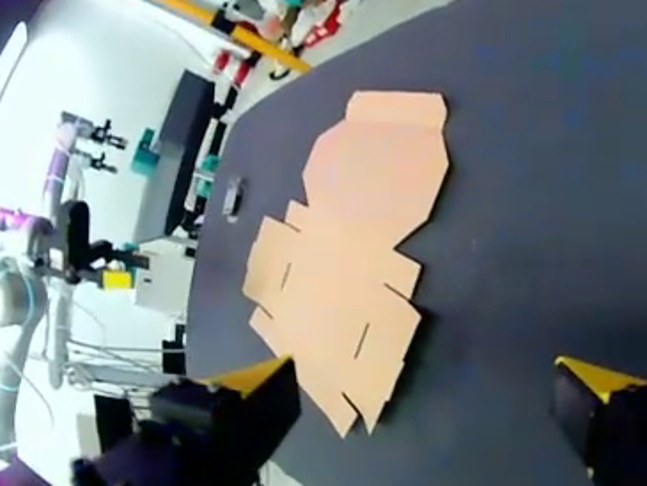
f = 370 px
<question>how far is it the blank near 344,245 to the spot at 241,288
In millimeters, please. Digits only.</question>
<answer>297</answer>
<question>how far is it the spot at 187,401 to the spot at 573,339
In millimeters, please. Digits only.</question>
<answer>263</answer>
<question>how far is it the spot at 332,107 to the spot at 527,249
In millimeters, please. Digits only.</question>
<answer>406</answer>
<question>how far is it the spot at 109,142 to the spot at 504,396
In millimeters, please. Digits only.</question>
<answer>1750</answer>
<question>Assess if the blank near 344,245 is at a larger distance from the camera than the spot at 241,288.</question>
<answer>No</answer>
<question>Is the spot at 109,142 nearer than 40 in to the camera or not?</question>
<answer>No</answer>
